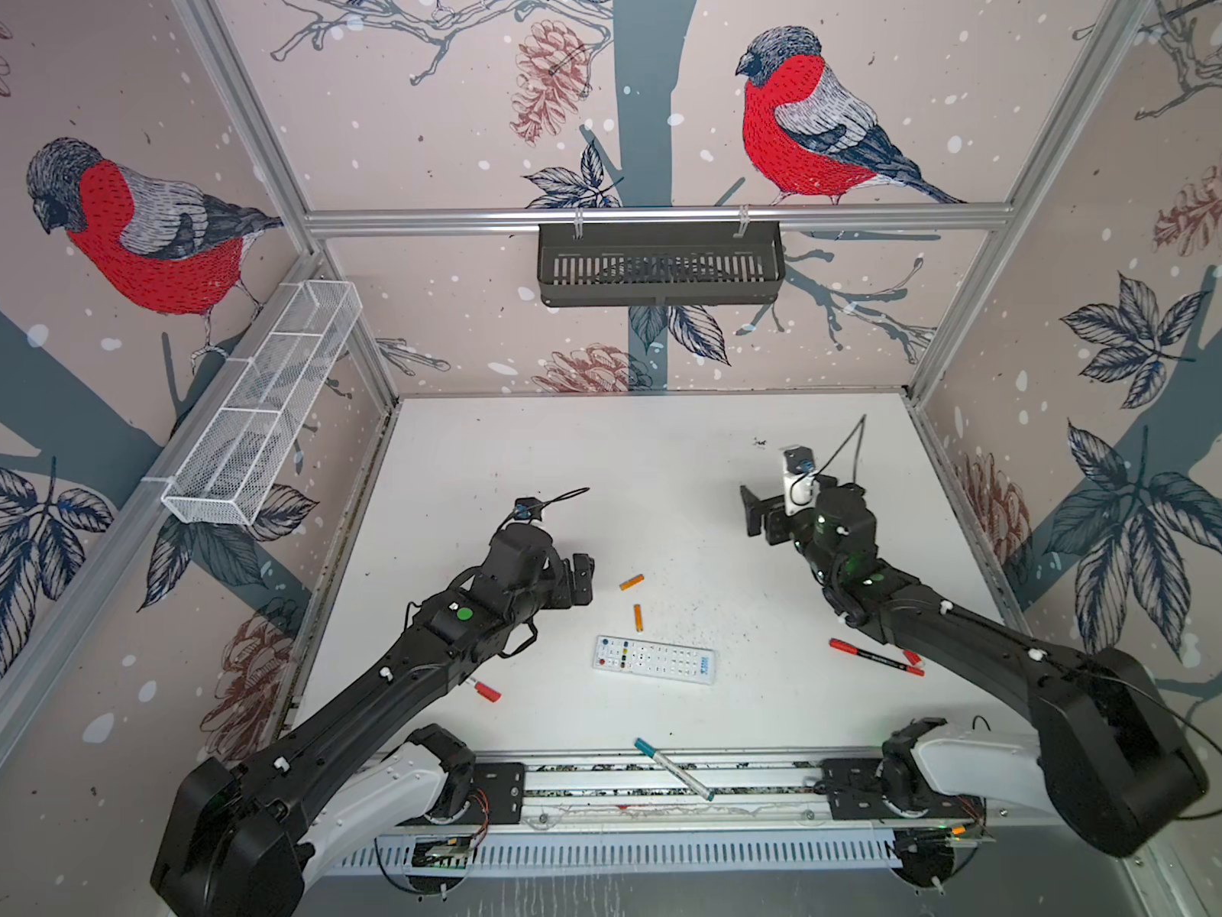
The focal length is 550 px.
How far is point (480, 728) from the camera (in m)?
0.818
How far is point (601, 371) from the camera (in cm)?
126.6
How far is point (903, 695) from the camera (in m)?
0.832
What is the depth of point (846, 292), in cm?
111.4
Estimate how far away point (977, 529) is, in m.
1.065
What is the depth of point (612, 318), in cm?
115.6
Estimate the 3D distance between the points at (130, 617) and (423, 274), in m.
0.710
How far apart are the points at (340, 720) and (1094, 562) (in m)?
0.967
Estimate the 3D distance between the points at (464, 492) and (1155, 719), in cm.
98.8
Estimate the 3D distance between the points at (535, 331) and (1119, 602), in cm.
105.9
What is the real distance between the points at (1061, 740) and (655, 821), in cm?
50.3
